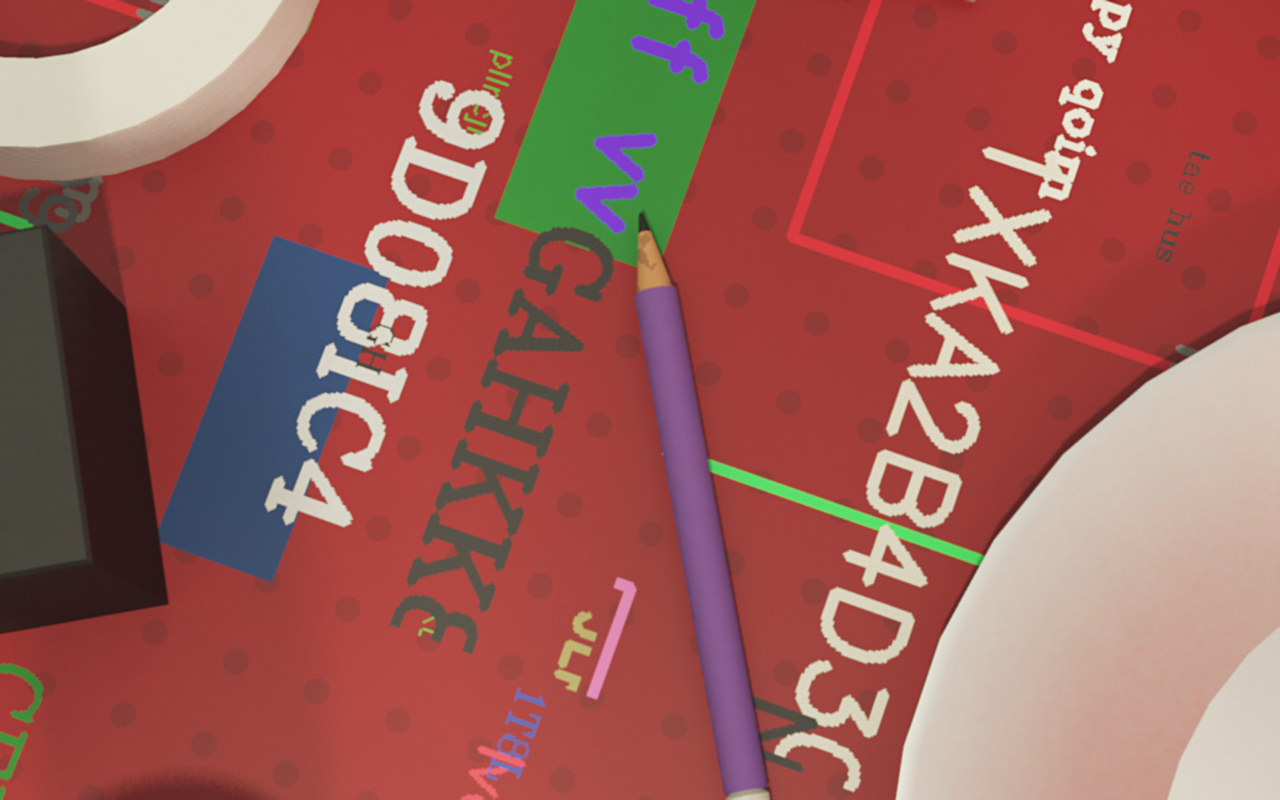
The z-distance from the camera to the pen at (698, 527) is forty-nine centimetres.
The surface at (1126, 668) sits forty-nine centimetres from the camera.
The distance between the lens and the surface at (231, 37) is fifty centimetres.
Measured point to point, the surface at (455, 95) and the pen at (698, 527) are ten centimetres apart.
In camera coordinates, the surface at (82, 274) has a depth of forty-seven centimetres.
